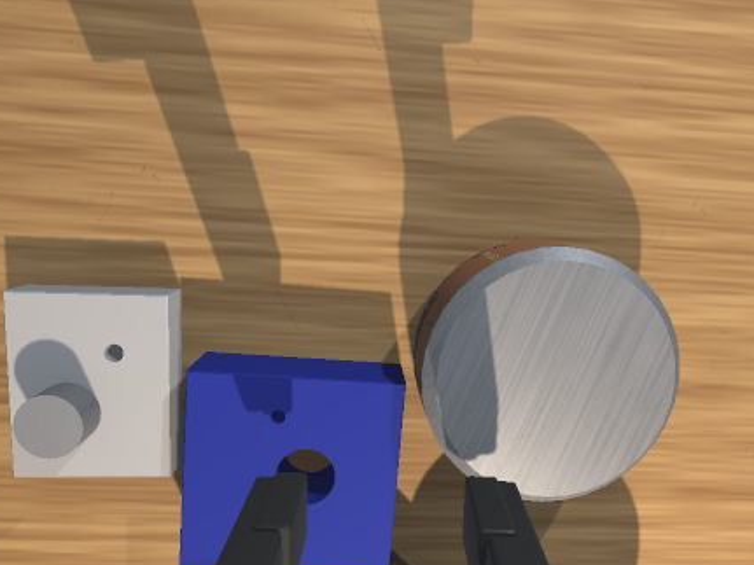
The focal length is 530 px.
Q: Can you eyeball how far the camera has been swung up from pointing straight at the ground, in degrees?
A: 9
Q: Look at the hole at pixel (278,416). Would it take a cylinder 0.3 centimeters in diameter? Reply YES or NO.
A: YES
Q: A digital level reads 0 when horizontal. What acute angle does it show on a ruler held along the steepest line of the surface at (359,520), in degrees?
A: 0
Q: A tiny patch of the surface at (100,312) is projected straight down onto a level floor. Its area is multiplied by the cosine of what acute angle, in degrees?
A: 0
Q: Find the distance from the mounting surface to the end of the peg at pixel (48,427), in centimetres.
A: 1.2
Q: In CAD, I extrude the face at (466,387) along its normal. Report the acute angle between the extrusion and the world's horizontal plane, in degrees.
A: 90
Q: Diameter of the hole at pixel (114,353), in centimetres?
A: 0.6
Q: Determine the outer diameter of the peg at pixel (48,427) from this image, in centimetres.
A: 2.1
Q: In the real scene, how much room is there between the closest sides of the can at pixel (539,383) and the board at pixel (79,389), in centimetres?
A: 8.4
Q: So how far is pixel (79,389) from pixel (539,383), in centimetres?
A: 15.0
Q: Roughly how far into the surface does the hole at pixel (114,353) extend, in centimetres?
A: 0.4
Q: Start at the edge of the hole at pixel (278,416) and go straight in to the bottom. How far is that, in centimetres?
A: 0.4
